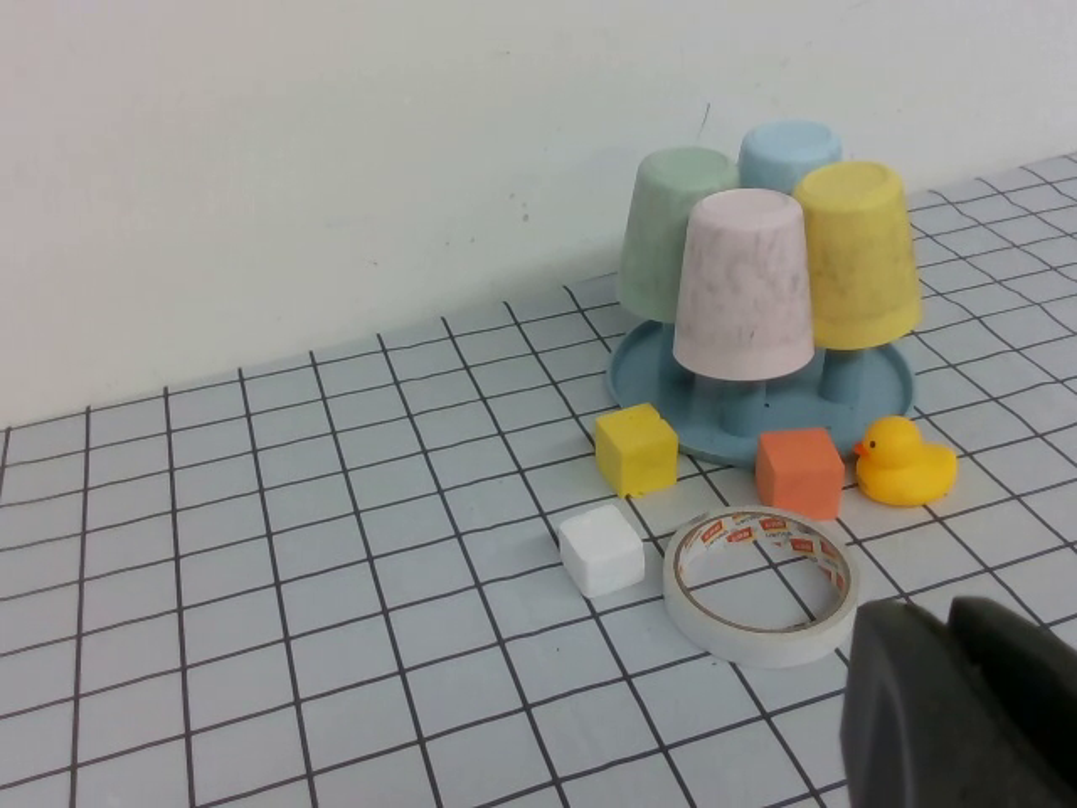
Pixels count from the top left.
1. In photo terms, if a rope tied to the tape roll is pulled rightwards, does the tape roll move toward the centre or away from the centre?
away from the centre
2. If someone subtracted the length of the tape roll from the length of the white cube at pixel (x=599, y=542) and got a positive number, did they make an error?
yes
3. If a camera's view just spans the tape roll, would the white cube at pixel (x=599, y=542) at that same distance fit inside it too?
yes
4. To drag the tape roll away from the centre of the photo, which way should it be pulled, right or left?
right
